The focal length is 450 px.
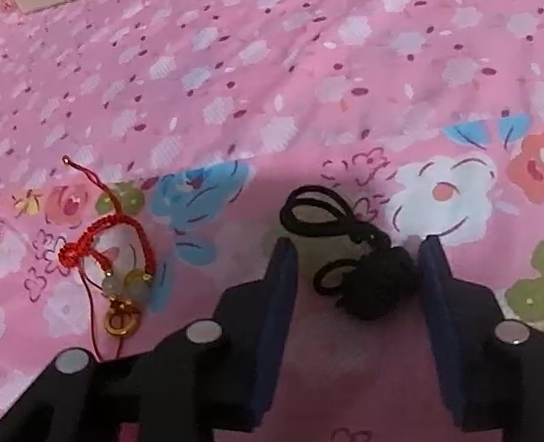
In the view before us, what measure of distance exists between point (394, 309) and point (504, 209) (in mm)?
46

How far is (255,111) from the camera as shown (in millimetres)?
181

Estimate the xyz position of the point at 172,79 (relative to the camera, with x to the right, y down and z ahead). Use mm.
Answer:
(-51, -68, 213)

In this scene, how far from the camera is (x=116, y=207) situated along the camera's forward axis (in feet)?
0.588

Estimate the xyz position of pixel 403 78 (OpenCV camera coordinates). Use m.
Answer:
(0.051, -0.056, 0.164)

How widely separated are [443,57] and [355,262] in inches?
3.79

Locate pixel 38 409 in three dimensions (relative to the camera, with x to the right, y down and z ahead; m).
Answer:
(-0.039, 0.032, 0.062)

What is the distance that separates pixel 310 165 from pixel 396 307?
0.061 m

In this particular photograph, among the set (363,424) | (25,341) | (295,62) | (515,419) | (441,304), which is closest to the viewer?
(515,419)

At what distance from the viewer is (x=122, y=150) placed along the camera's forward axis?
0.197m

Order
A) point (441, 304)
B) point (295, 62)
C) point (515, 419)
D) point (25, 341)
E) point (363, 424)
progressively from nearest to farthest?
point (515, 419) → point (441, 304) → point (363, 424) → point (25, 341) → point (295, 62)

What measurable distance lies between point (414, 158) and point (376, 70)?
49 mm

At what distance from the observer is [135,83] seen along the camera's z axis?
0.223 m

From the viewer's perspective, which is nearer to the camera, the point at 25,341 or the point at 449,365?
the point at 449,365

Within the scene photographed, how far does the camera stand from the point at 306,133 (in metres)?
0.166

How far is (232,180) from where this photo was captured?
0.165 meters

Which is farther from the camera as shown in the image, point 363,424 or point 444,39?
point 444,39

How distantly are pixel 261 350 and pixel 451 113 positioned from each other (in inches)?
4.47

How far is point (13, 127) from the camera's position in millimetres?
250

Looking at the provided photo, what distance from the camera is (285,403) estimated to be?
11.9 centimetres

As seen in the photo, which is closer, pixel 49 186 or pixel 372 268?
pixel 372 268

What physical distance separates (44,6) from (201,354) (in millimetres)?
397

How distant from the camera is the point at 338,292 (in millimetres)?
127
